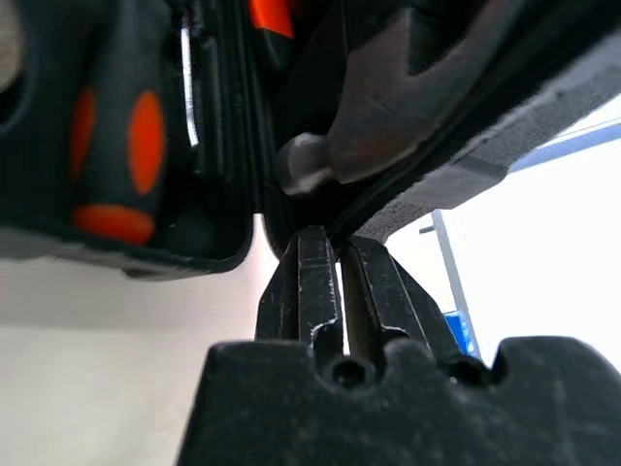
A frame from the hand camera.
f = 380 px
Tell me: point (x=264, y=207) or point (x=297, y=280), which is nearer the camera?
Point (x=297, y=280).
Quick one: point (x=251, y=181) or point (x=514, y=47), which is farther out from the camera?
Point (x=251, y=181).
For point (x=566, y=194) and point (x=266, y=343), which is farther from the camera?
Point (x=566, y=194).
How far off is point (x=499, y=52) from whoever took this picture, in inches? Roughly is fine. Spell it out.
Three inches.
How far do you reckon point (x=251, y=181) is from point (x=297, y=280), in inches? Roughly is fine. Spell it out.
Three inches.
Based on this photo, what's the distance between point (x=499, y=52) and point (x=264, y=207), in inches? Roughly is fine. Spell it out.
Four inches.
